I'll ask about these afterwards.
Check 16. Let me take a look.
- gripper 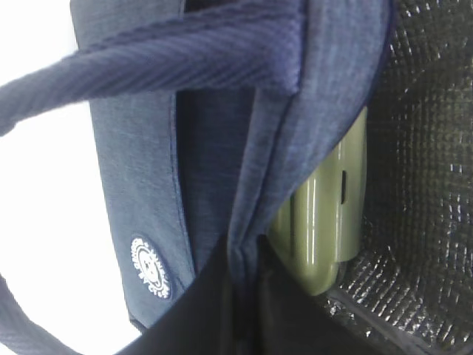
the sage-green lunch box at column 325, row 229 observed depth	0.241 m
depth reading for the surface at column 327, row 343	0.063 m
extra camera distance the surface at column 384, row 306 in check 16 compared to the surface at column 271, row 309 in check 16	0.163 m
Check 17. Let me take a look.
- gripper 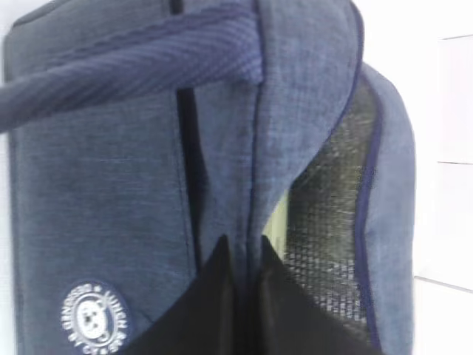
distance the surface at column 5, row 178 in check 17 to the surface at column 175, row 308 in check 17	0.201 m
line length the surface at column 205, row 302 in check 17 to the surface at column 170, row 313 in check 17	0.008 m
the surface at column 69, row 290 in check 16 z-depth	0.279 m
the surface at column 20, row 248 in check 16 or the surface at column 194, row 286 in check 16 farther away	the surface at column 20, row 248 in check 16
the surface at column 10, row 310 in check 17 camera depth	0.238 m
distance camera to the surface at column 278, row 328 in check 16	0.069 m
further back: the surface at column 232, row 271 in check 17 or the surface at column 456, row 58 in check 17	the surface at column 456, row 58 in check 17
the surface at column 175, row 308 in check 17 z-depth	0.075 m
